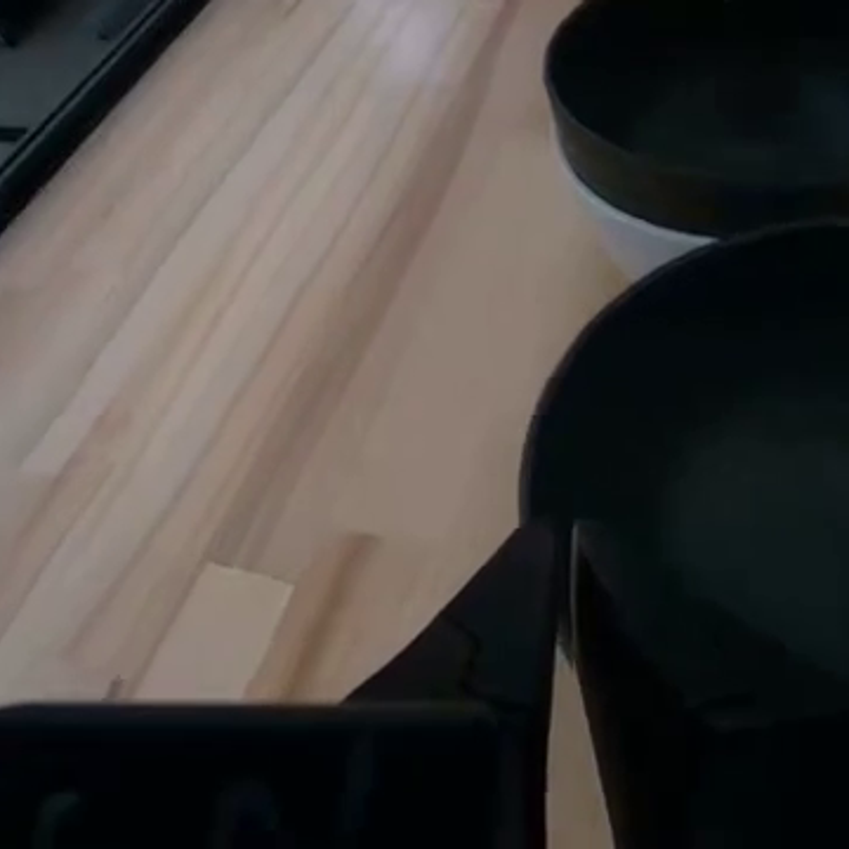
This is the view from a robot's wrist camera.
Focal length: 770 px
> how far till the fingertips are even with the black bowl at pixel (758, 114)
around 10.3 inches
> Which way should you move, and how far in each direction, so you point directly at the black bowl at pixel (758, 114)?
3.9 inches to the right, 2.9 inches up
